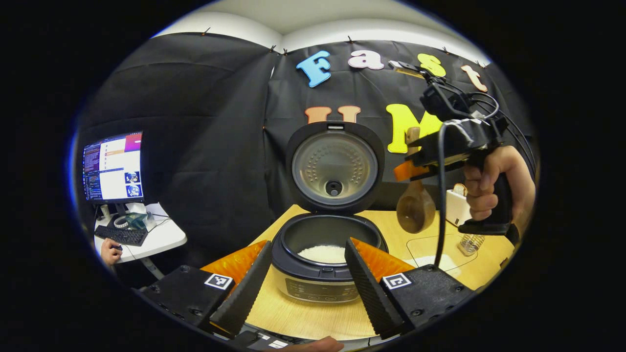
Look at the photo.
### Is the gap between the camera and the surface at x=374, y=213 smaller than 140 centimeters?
Yes

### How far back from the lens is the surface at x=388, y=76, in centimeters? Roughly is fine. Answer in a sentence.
Looking through the camera, the surface at x=388, y=76 is about 62 centimeters away.

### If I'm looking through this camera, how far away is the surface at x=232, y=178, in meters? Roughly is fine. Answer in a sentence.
The surface at x=232, y=178 has a depth from the camera of 0.82 meters.

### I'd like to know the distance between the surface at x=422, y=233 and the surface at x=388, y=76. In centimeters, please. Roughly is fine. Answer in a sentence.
The 3D distance between the surface at x=422, y=233 and the surface at x=388, y=76 comes to 92 centimeters.

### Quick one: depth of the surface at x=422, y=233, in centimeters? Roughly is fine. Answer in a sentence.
In this image, the depth of the surface at x=422, y=233 is roughly 46 centimeters.

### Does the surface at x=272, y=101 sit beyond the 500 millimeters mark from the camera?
Yes

